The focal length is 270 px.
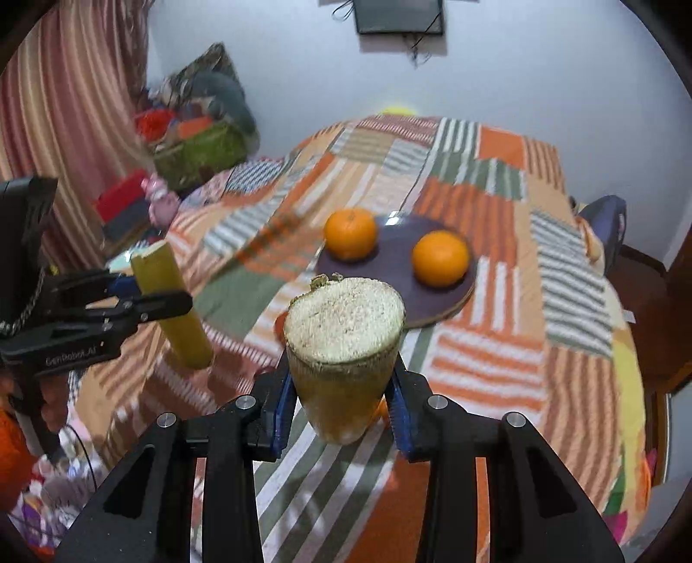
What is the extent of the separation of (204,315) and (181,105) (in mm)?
1627

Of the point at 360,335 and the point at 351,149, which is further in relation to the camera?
the point at 351,149

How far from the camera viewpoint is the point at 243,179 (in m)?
0.873

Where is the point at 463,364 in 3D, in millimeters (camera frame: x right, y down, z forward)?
(112, 70, 215)

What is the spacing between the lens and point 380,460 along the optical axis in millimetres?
165

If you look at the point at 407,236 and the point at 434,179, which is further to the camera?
the point at 434,179

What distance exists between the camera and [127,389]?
0.236m

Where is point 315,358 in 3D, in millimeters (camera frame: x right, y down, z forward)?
(-6, 18, 65)

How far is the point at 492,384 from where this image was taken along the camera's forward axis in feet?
0.642

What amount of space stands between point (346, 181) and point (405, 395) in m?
0.453

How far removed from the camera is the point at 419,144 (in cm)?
49.7

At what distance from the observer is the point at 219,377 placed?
0.241 meters

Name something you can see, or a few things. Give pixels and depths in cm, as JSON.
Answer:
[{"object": "plate", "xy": [398, 264], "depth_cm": 32.0}]

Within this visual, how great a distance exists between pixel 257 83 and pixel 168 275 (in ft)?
5.276

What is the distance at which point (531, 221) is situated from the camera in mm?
350

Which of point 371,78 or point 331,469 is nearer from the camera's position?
point 331,469

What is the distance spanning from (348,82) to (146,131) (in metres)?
1.243

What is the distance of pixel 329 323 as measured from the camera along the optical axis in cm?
7.1
